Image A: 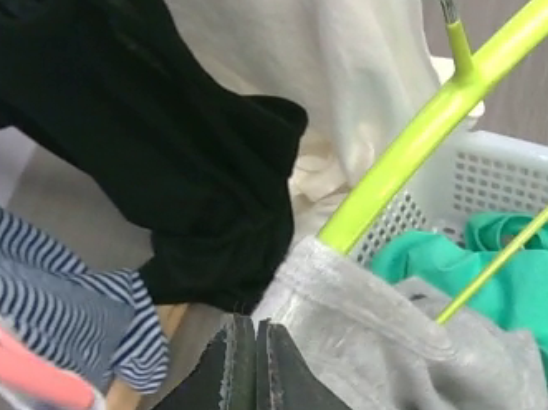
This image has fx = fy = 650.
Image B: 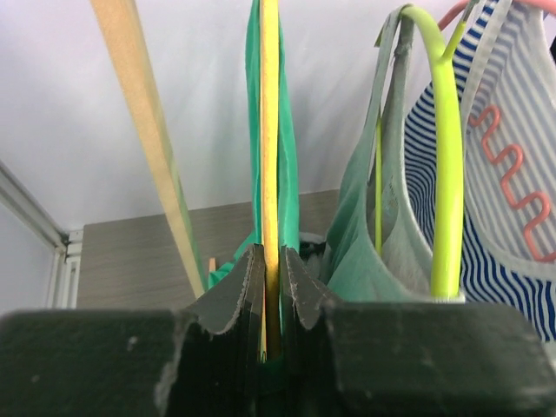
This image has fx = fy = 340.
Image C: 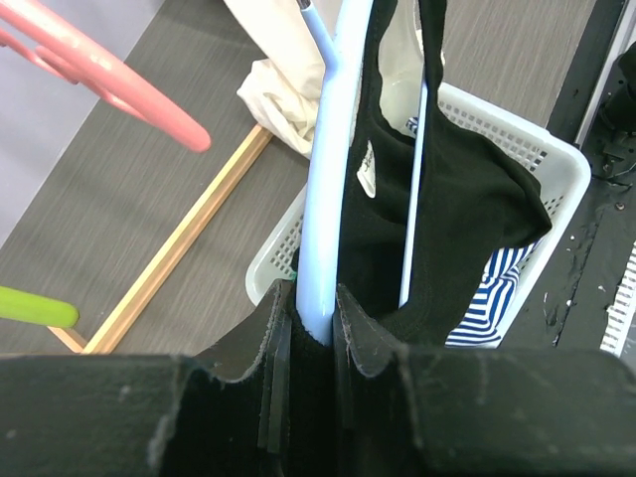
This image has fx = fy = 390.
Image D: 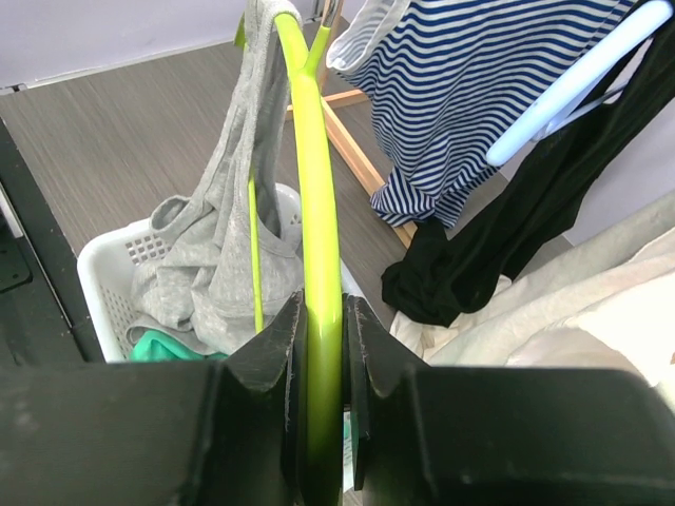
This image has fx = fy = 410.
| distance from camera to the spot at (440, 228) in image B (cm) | 14.8 |
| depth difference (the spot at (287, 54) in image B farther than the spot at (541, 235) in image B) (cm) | 23.4 |
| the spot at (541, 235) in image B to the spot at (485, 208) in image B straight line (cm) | 6.3 |
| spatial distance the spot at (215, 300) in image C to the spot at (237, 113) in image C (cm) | 30.4 |
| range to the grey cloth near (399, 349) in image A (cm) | 22.4 |
